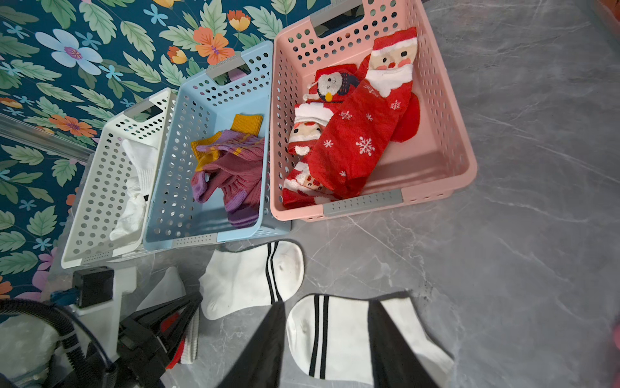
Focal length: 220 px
Splitting the photo down the middle, which half would be wrong to throw away if the part of the pink perforated plastic basket at (427, 166) is needed, right or left?
Right
Scanning the image from left to right, would you reach the fluffy red Santa sock at (356, 136) after or before the gripper?
After
